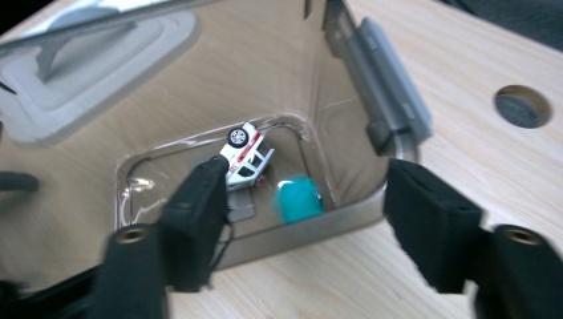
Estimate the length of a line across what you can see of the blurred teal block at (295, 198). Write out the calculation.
Actual size ~ 3.9 cm
Endpoints: (276, 205), (319, 191)
Size in the image = sqrt((319 - 276)**2 + (205 - 191)**2) = 45 px
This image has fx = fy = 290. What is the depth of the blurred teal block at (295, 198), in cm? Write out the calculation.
Depth = focal length * actual size / size in the image = 290 * 3.9 / 45 = 25.1 cm
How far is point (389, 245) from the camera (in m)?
0.232
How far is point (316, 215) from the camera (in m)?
0.117
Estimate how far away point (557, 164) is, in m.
0.248
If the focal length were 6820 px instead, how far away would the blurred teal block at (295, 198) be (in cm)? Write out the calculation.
Depth = focal length * actual size / size in the image = 6820 * 3.9 / 45 = 591.1 cm
